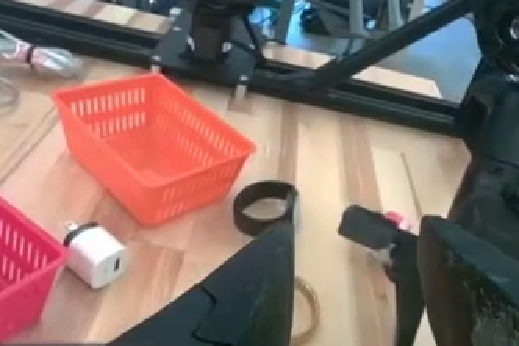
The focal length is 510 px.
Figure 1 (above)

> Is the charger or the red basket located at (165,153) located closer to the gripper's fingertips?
the charger
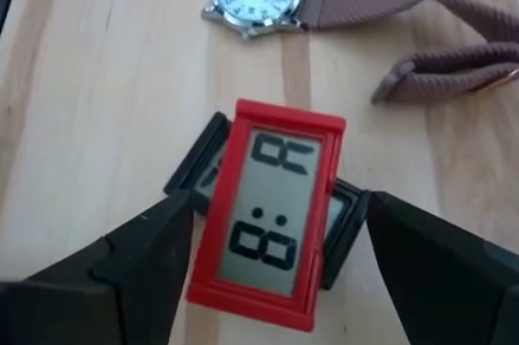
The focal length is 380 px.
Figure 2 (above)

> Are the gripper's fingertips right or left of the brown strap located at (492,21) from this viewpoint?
left
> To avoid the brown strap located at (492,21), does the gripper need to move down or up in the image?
down
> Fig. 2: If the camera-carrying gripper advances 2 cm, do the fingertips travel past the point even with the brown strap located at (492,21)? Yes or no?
no
